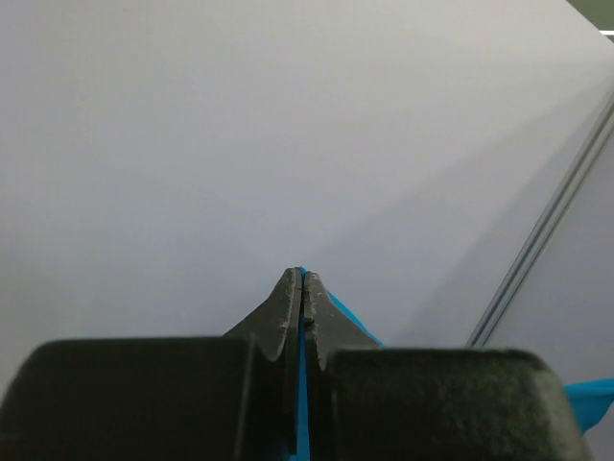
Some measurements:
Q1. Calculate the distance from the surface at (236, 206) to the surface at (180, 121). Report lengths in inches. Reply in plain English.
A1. Taking depth into account, the surface at (236, 206) and the surface at (180, 121) are 4.4 inches apart.

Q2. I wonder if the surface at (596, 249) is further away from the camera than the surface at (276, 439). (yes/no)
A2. Yes.

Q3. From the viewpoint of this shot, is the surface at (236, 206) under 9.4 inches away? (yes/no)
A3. No.

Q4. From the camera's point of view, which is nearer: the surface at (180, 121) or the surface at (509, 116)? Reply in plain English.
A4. Depth-wise, of the surface at (180, 121) and the surface at (509, 116), the nearer is the surface at (180, 121).

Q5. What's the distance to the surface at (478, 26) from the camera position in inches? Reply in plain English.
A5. From the look of it, the surface at (478, 26) is 20.7 inches from the camera.

